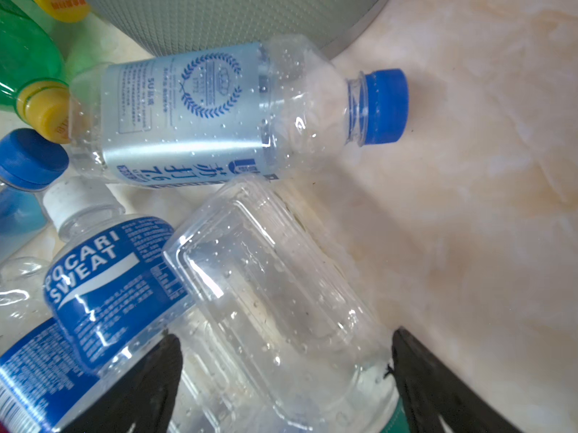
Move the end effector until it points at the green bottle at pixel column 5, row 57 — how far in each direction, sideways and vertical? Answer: Left by 161mm, up by 96mm.
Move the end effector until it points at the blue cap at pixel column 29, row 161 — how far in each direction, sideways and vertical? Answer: Left by 147mm, up by 45mm.
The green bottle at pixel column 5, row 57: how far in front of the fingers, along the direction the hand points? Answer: 102mm.
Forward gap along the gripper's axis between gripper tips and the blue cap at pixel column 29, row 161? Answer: 77mm.
